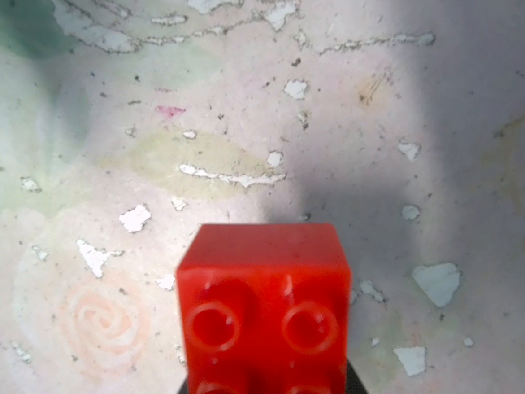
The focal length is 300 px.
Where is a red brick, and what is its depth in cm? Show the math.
Pixel: (263, 271)
Opposite edges: (182, 326), (348, 326)
Apparent size = 348 − 182 = 166 px
True size ≈ 3.3 cm
Depth = focal length × true size / apparent size = 300 × 3.3 / 166 = 6.0 cm
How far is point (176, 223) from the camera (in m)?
0.122
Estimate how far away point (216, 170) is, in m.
0.119
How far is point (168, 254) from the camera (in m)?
0.124
